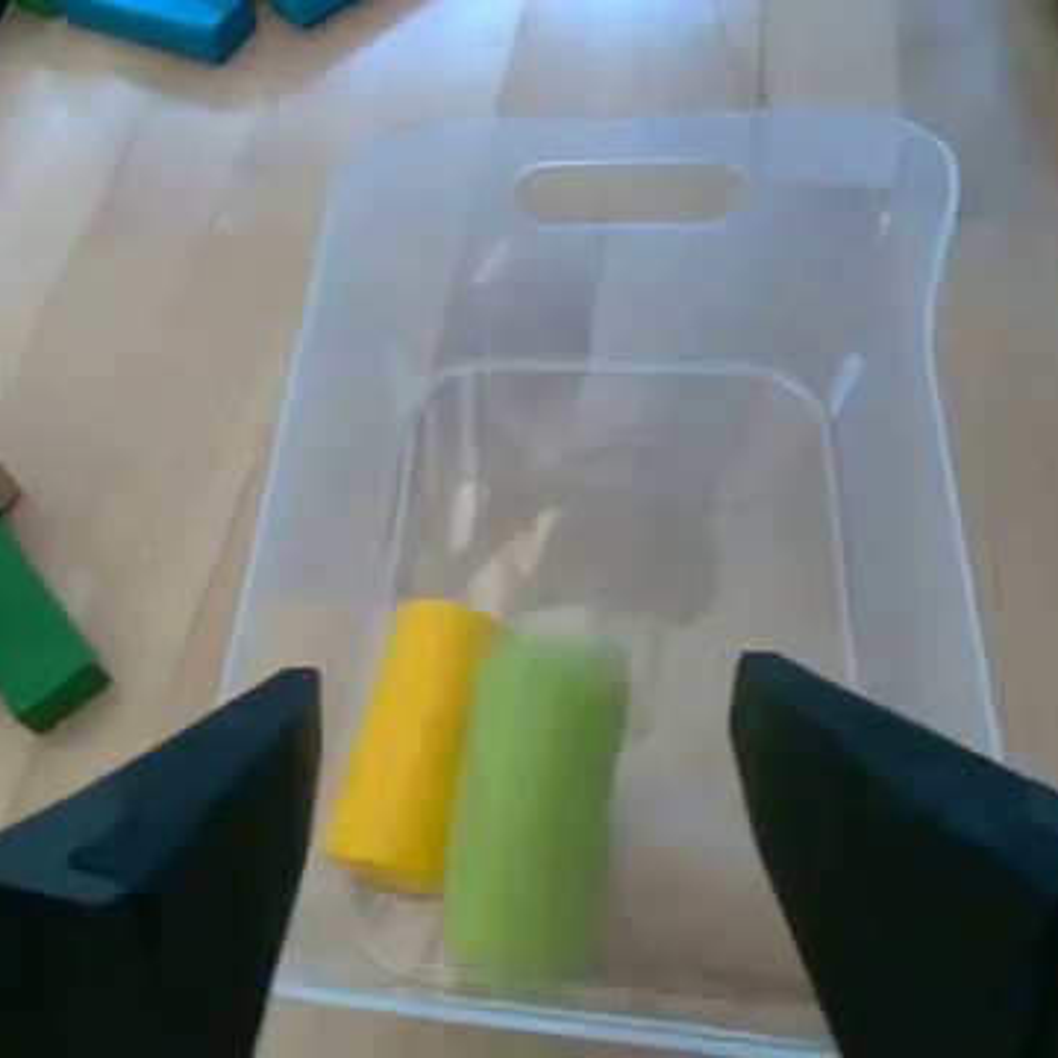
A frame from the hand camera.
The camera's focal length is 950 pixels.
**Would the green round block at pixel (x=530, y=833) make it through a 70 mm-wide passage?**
yes

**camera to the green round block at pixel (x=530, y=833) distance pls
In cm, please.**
~19.5 cm

